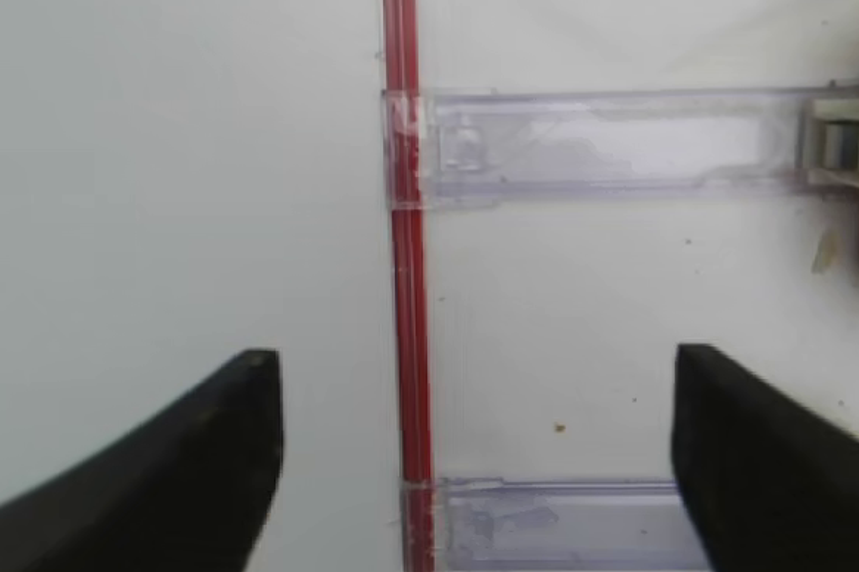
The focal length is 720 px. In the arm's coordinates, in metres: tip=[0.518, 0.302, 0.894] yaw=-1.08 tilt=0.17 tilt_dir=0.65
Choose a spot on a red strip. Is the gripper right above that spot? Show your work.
Red strip: pixel (401, 251)
Where the gripper would land: (482, 236)
Offset right in the image ~ -0.029 m
Offset up in the image ~ -0.005 m
Image right, in the arm's axes = (cos(yaw), sin(yaw)) = (cos(-1.08), sin(-1.08)) = (0.471, -0.882)
Image up, in the arm's axes = (-sin(yaw), cos(yaw)) = (0.882, 0.471)
Move = offset right * image right + offset up * image up = -0.029 * (0.471, -0.882) + (-0.005) * (0.882, 0.471) = (-0.018, 0.023) m
Target = tip + move = (0.518, 0.302) + (-0.018, 0.023) = (0.500, 0.325) m
Length of the move = sqrt((-0.018)**2 + 0.023**2) = 0.029 m
Lined up (within 0.02 m)? 0.029 >= 0.02, so no
